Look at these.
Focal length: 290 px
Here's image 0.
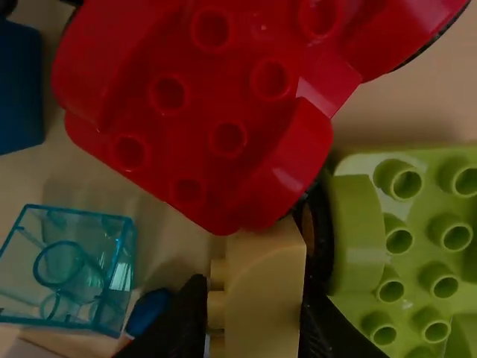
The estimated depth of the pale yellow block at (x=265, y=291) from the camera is 0.071 meters.
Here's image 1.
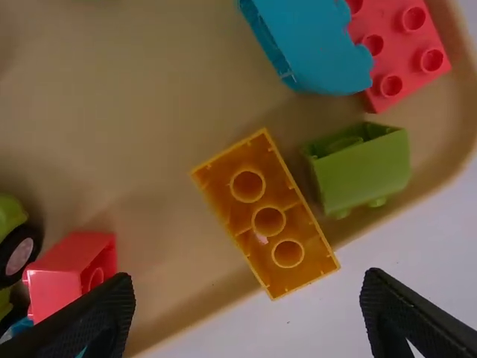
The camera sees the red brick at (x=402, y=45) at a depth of 0.106 meters.
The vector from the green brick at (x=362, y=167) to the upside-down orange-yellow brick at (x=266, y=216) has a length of 0.040 meters.
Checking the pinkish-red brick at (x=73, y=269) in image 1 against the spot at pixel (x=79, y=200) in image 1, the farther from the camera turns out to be the spot at pixel (x=79, y=200) in image 1.
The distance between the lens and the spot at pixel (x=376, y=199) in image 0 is 0.076 meters.
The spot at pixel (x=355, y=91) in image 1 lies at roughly 0.092 meters from the camera.
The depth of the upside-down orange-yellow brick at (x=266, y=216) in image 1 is 0.116 meters.
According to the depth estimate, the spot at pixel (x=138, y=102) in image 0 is 0.066 meters from the camera.
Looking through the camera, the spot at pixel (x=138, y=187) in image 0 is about 0.096 meters away.
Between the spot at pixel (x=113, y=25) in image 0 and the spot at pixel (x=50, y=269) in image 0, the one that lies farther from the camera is the spot at pixel (x=50, y=269) in image 0.
